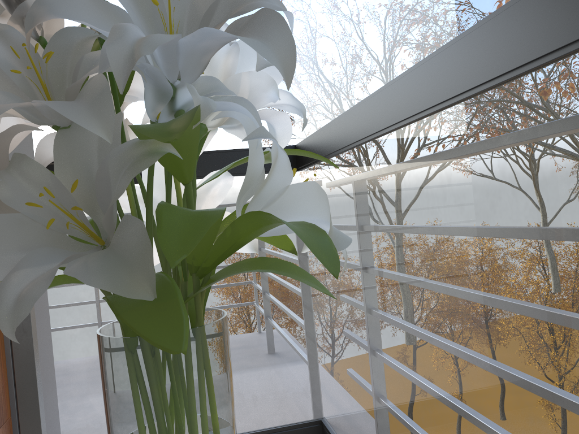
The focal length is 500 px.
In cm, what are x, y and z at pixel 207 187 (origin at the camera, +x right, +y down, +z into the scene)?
(-12, -4, 74)

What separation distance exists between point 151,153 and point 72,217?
91 millimetres

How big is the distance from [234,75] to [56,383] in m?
6.26

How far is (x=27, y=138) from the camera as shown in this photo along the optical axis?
5795 millimetres

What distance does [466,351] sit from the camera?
14.5 ft

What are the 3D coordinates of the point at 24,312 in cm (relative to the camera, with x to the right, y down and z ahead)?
(-20, 8, 38)

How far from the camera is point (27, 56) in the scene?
1.49 ft

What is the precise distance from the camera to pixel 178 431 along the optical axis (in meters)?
0.49

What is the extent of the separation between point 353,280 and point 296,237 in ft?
11.4

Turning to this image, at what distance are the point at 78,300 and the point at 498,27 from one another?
11.5 ft

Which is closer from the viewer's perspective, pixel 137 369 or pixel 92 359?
pixel 137 369

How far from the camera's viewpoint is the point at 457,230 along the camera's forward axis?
4.63 meters

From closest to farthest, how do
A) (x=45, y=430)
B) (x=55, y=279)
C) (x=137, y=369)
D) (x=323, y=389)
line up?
(x=137, y=369) → (x=55, y=279) → (x=45, y=430) → (x=323, y=389)

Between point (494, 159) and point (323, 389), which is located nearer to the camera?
point (494, 159)

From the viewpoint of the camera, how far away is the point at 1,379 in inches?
58.4

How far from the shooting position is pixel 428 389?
446 cm

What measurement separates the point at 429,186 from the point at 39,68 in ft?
8.50

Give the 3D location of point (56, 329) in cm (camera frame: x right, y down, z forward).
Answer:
(-303, 152, 652)

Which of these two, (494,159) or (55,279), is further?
(494,159)

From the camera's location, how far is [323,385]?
17.7ft

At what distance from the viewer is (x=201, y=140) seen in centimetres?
64

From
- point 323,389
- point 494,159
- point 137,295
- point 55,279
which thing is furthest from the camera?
point 323,389

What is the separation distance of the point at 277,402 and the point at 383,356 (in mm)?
2169
